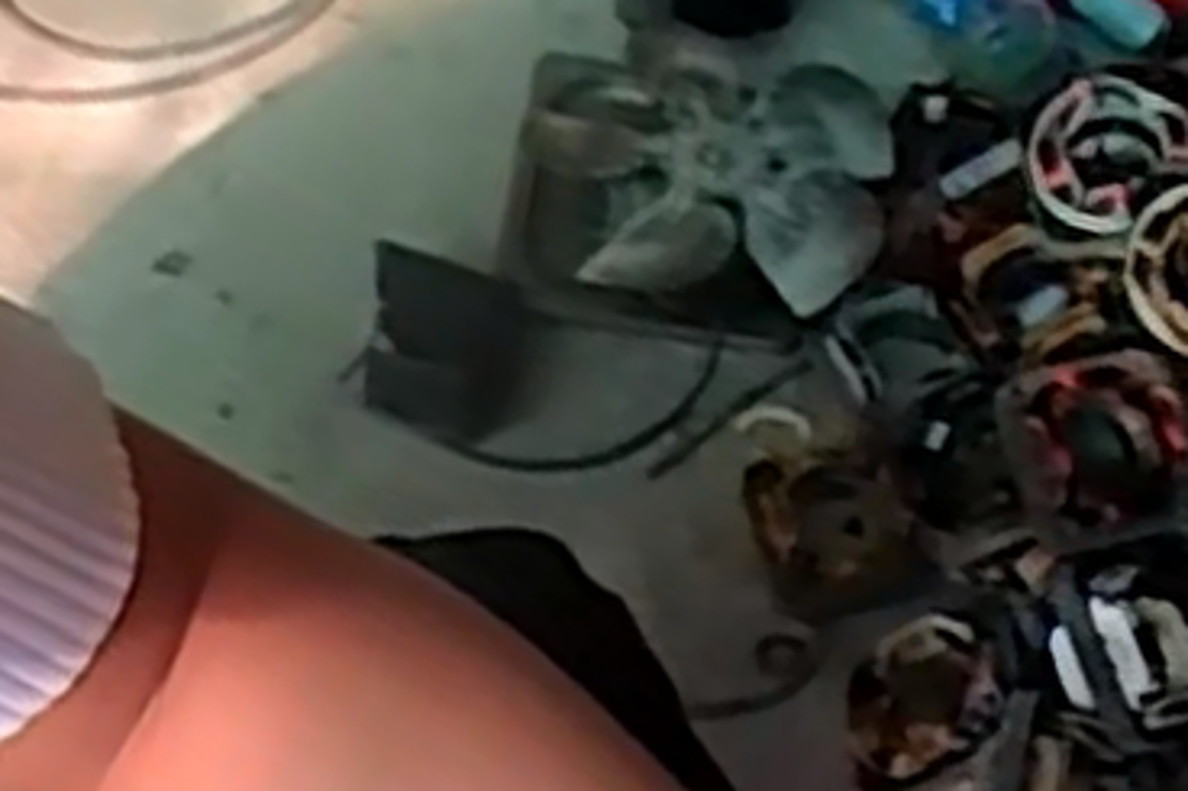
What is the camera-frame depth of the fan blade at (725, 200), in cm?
108.9
